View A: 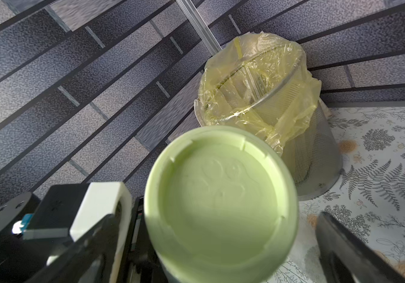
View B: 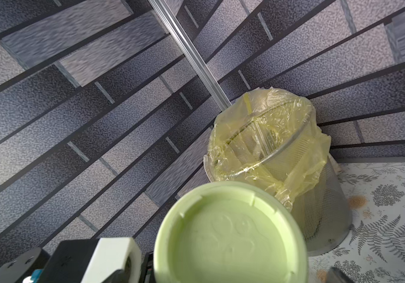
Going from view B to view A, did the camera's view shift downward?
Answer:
Yes.
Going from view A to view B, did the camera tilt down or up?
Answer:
Up.
